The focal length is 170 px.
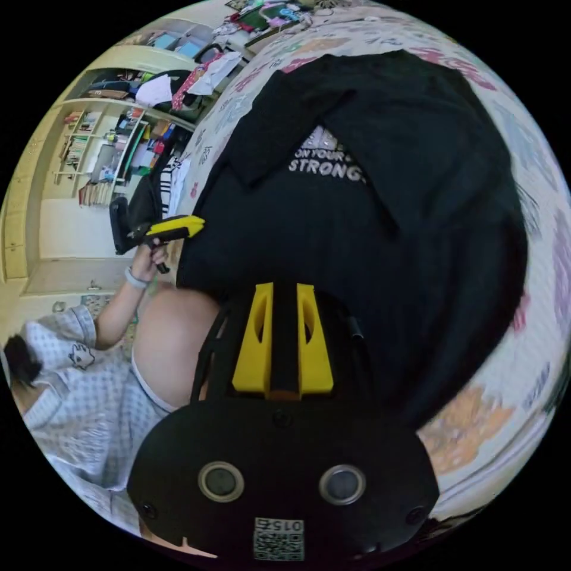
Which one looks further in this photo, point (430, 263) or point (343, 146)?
point (343, 146)

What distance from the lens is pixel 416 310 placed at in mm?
129

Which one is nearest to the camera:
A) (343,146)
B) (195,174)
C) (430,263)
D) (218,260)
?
(430,263)

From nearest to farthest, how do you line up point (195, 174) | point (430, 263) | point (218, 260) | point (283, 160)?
point (430, 263) < point (283, 160) < point (218, 260) < point (195, 174)

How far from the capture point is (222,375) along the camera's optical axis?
0.061m

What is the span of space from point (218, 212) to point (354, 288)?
11.40 inches

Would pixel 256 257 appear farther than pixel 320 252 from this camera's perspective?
Yes

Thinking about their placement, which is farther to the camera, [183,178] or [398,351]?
[183,178]

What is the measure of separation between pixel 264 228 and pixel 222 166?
0.735ft

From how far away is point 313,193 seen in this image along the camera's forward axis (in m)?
0.183

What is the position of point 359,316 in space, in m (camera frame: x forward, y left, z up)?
(0.162, -0.077, -0.027)

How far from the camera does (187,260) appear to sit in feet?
1.265

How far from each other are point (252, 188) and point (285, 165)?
6.7 cm

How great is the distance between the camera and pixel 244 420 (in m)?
0.043

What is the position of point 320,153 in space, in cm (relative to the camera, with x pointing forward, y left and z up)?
(17.2, -4.6, 18.0)

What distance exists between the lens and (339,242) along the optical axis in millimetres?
170

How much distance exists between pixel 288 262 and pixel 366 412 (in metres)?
0.183

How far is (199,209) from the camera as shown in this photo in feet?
1.149

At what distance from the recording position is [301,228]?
0.642 feet

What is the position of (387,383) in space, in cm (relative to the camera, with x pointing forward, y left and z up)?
(14.3, -11.0, -10.1)

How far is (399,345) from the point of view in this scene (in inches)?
5.45

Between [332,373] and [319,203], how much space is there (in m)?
0.181

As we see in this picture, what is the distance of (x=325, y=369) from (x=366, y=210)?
0.160 meters
